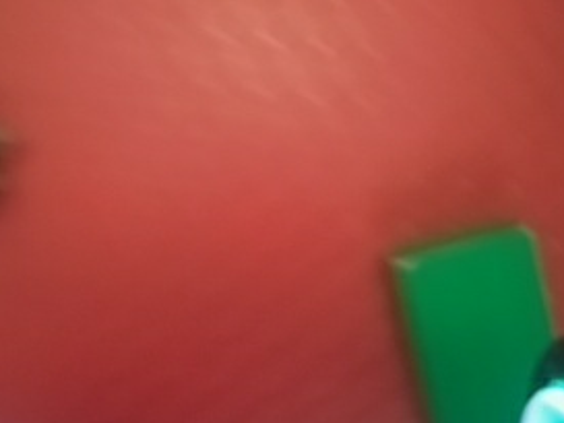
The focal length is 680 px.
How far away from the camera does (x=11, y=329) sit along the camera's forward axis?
16.6 cm

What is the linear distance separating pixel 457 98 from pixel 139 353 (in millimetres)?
100

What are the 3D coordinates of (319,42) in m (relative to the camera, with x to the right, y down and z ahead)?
(0.009, -0.041, 0.166)

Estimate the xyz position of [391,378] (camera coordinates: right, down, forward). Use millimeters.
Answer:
(27, 41, 169)

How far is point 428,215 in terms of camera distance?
168 millimetres

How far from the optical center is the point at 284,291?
16.8 centimetres

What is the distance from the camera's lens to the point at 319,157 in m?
0.167

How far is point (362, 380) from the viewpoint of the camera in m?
0.169

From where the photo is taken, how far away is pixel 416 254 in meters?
0.160

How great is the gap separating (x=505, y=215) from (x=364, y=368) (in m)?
0.051

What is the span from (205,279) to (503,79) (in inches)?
3.46

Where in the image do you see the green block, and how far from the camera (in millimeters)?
(465, 355), 159 millimeters

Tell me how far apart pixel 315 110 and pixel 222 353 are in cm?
6.4

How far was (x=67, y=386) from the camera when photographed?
0.167 metres

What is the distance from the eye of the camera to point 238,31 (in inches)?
6.49
